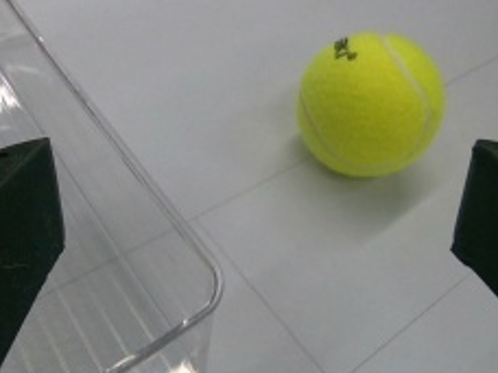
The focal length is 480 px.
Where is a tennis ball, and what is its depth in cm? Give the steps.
Pixel: (370, 103)
Edges: (295, 104), (444, 104)
Size in the image = 444 - 295 = 149 px
True size: about 6.4 cm
Depth = focal length * true size / size in the image = 480 * 6.4 / 149 = 20.6 cm
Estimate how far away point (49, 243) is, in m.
0.094
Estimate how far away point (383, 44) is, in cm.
20.1
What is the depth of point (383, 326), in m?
0.189
